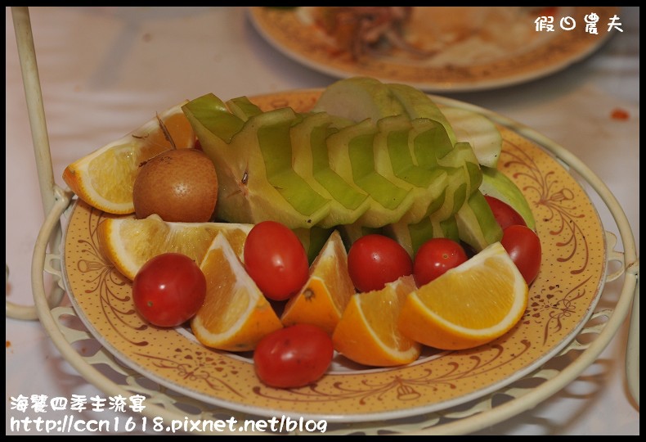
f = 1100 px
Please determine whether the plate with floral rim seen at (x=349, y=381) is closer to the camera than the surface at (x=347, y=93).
yep
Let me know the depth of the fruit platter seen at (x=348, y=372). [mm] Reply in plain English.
The fruit platter seen at (x=348, y=372) appears at a camera distance of 485mm.
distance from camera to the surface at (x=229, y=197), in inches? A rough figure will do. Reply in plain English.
The surface at (x=229, y=197) appears at a camera distance of 21in.
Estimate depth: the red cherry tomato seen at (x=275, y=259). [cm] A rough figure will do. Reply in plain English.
The z-distance from the camera to the red cherry tomato seen at (x=275, y=259) is 49cm.
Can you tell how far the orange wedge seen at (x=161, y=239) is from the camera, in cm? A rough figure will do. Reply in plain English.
The orange wedge seen at (x=161, y=239) appears at a camera distance of 53cm.
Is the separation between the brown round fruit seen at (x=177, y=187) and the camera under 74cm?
yep
